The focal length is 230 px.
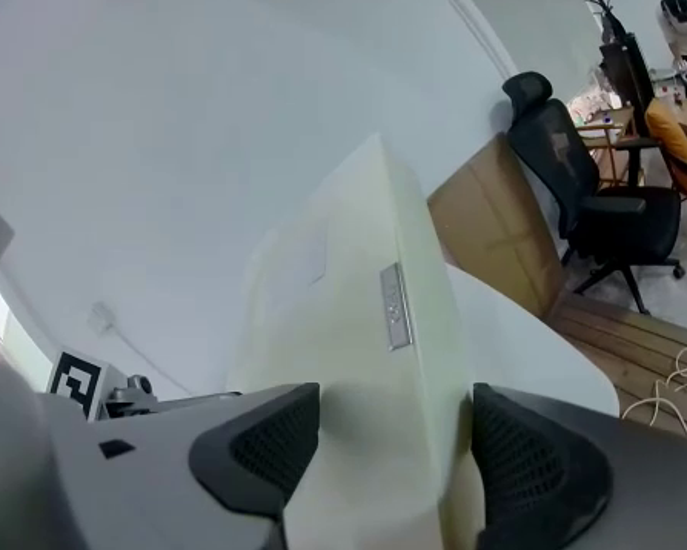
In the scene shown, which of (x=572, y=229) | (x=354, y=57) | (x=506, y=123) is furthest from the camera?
(x=506, y=123)

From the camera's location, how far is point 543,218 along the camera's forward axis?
887 millimetres

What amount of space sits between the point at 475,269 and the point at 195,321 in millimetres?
1031

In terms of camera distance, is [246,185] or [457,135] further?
[457,135]

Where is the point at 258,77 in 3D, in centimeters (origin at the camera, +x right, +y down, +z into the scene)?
(-28.9, -59.8, 58.7)

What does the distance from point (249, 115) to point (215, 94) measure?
134 mm

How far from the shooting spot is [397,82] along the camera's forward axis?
0.67 meters

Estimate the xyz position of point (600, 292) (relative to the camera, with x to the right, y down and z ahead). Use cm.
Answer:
(132.8, 10.6, 76.0)

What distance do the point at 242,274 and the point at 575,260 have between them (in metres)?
1.76

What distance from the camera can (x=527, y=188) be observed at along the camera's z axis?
841 millimetres

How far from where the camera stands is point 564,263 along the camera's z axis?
1016 mm

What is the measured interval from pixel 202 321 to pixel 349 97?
85.5cm

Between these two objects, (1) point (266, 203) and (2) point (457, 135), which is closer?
(1) point (266, 203)

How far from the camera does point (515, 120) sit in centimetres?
69.5

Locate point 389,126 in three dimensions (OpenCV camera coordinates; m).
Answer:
(0.140, -0.511, 0.702)

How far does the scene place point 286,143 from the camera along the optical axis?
652 millimetres

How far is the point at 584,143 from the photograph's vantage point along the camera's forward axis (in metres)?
0.67

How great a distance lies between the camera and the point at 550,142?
67.6 cm

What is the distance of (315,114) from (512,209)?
2.936 ft

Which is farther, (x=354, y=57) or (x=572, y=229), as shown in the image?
(x=572, y=229)

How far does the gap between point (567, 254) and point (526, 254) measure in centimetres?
50.9

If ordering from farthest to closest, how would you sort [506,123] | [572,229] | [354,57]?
[506,123]
[572,229]
[354,57]

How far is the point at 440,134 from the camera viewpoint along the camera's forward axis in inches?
29.22
